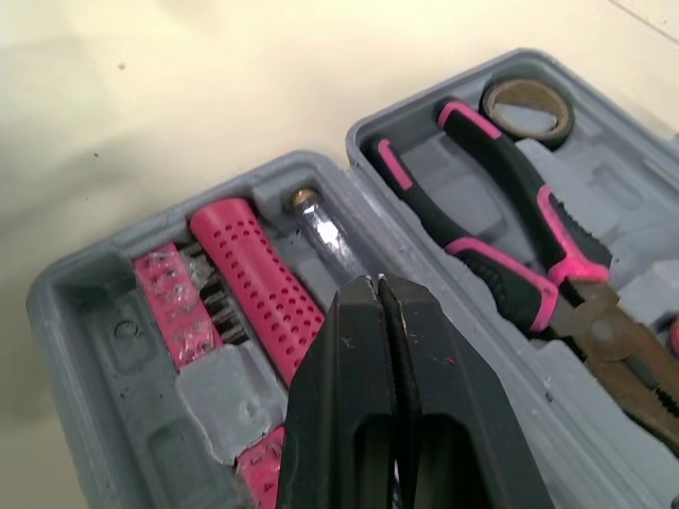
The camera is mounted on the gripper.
### Find the distance between pixel x=65, y=187 and the camera.
Measured from the camera, pixel x=65, y=187 is 7.3 in away.

### Find the distance between pixel x=532, y=386 and the camera.
Measured from the camera, pixel x=532, y=386 is 5.2 in away.

### Find the distance between pixel x=390, y=339 and the camera.
Measured from the camera, pixel x=390, y=339 is 2.8 in away.

### Find the distance between pixel x=596, y=407 and the camera.
Measured from the camera, pixel x=596, y=407 is 5.1 in away.

### Find the distance between pixel x=499, y=389 and the camera.
Measured from the camera, pixel x=499, y=389 is 2.4 in away.

### Find the distance between pixel x=621, y=218 and the camera.
Measured from the camera, pixel x=621, y=218 is 6.6 in away.

### Along the viewing direction, how far away is pixel x=394, y=140?
The camera sees pixel x=394, y=140 at a depth of 7.4 in.

### I need the actual distance from pixel x=499, y=389 to pixel x=394, y=140, not the on-screen one.
Taking depth into account, pixel x=499, y=389 and pixel x=394, y=140 are 5.7 in apart.

